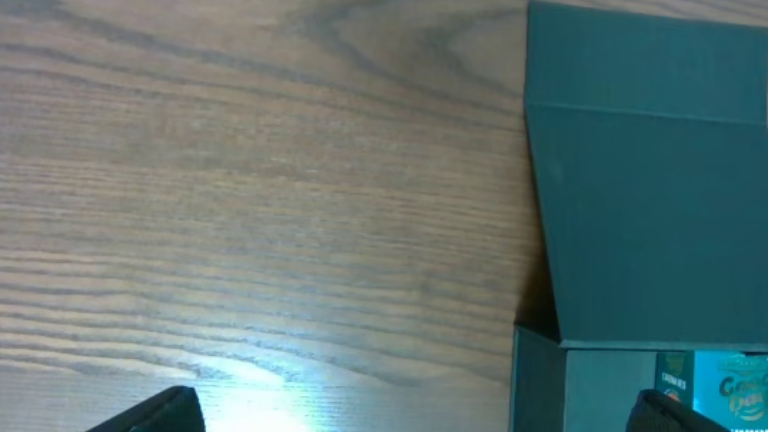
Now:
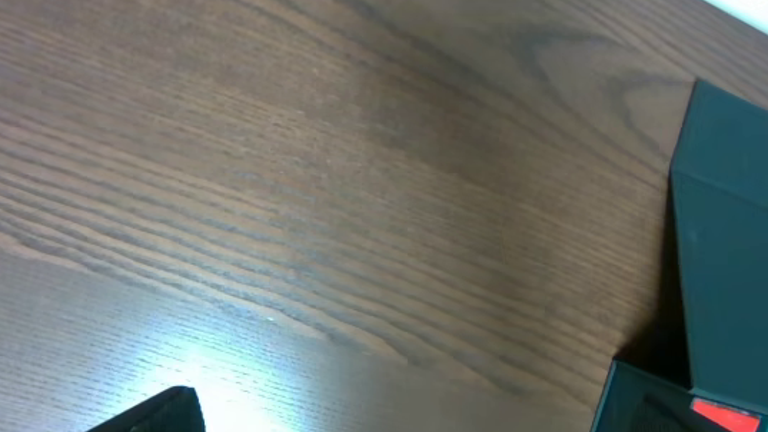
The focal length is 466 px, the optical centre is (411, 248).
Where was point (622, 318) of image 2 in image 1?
[513, 278]
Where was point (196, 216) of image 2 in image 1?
[32, 288]
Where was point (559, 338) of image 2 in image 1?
[445, 316]
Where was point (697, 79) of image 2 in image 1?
[529, 2]
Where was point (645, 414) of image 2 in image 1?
on the gripper
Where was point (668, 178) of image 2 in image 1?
[524, 116]
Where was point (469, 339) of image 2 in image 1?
[345, 341]
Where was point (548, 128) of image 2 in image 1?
[371, 102]
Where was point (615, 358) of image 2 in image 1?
[516, 323]
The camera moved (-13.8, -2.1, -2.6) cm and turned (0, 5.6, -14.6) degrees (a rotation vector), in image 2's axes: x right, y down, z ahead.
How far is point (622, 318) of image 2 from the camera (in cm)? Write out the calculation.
In image 1: (513, 278)
Lens distortion: small
Without the rotation = (513, 278) rotated by (0, -5.6, 14.6) degrees = (456, 296)
Shift in x = 456 - 622 = -166 px
Pixels from centre = 456 - 411 = 45 px
Depth = (focal length * move right - pixels from centre * move ahead) / shift = (466 * (-13.8) - 45 * (-2.6)) / (-166) = (-6430.8 - (-117)) / (-166) = -6313.8 / (-166) = 38.0 cm
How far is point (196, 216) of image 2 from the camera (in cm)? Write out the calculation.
In image 1: (32, 288)
Lens distortion: small
Without the rotation = (32, 288) rotated by (0, -5.6, 14.6) degrees = (-48, 180)
Shift in x = -48 - 196 = -244 px
Pixels from centre = -48 - 411 = -459 px
Depth = (focal length * move right - pixels from centre * move ahead) / shift = (466 * (-13.8) - (-459) * (-2.6)) / (-244) = (-6430.8 - 1193.4) / (-244) = -7624.2 / (-244) = 31.2 cm
